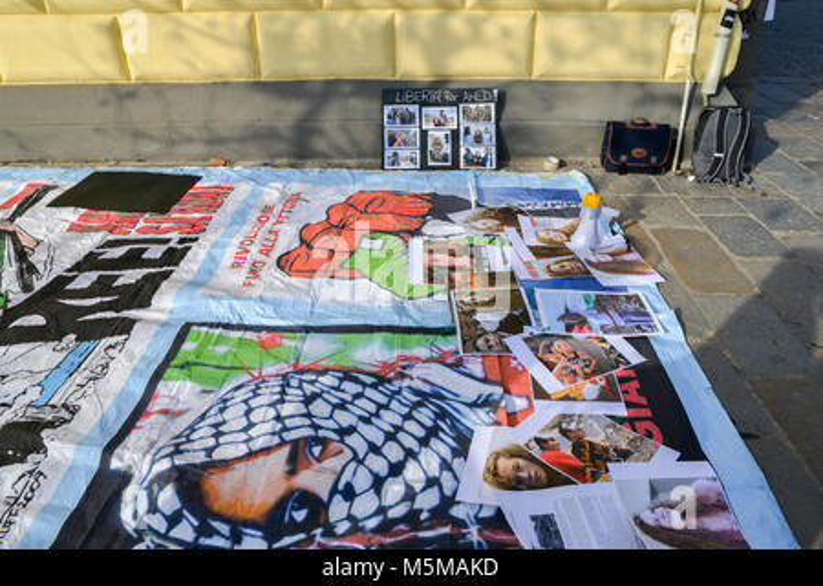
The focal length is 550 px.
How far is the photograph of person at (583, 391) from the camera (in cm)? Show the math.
Opposite edges: (532, 388), (620, 388)
True size ≈ 26.1 cm
Size in pixels = 620 - 532 = 88 px
Depth = focal length * true size / size in pixels = 550 * 26.1 / 88 = 163.1 cm
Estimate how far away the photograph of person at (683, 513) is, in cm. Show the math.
Opposite edges: (631, 515), (734, 515)
True size ≈ 24.1 cm
Size in pixels = 734 - 631 = 103 px
Depth = focal length * true size / size in pixels = 550 * 24.1 / 103 = 128.7 cm
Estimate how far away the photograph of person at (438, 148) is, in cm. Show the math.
Opposite edges: (438, 130), (438, 167)
True size ≈ 21.1 cm
Size in pixels = 167 - 130 = 37 px
Depth = focal length * true size / size in pixels = 550 * 21.1 / 37 = 313.6 cm
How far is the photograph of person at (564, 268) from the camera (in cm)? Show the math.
Opposite edges: (544, 269), (585, 267)
True size ≈ 16.6 cm
Size in pixels = sqrt((585 - 544)^2 + (269 - 267)^2) = 41 px
Depth = focal length * true size / size in pixels = 550 * 16.6 / 41 = 222.7 cm
